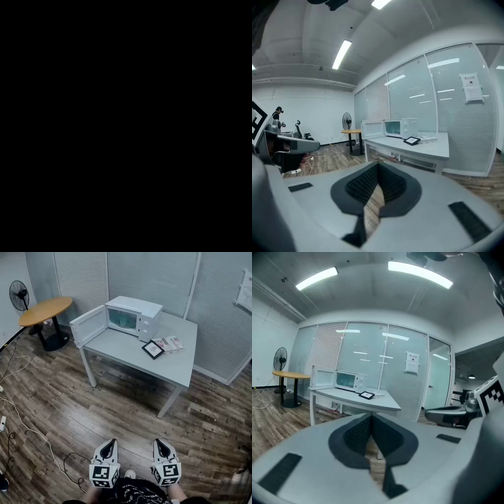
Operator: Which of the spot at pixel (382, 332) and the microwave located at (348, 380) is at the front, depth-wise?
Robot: microwave located at (348, 380)
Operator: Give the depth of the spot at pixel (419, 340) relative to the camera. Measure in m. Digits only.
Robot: 1.66
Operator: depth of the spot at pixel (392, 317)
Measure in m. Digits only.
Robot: 1.65
